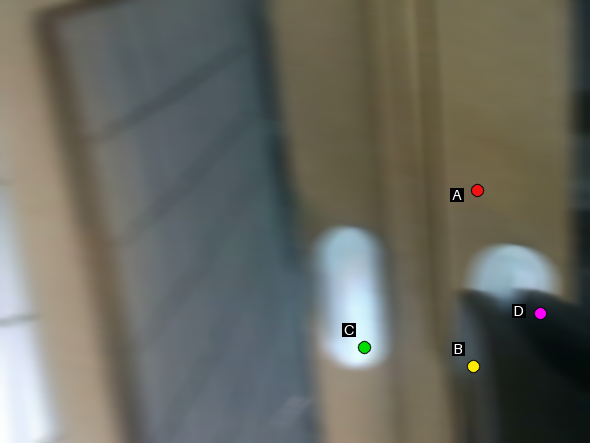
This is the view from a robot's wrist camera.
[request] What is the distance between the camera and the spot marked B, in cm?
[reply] I'd say 10.2 centimeters.
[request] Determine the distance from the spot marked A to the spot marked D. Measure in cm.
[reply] About 3.8 centimeters.
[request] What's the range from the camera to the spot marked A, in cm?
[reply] The camera is 13.3 centimeters from the spot marked A.
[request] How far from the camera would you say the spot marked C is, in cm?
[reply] Depth: 16.1 centimeters.
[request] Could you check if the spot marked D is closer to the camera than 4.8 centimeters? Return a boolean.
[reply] False
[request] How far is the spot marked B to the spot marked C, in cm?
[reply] I'd say 6.2 centimeters.
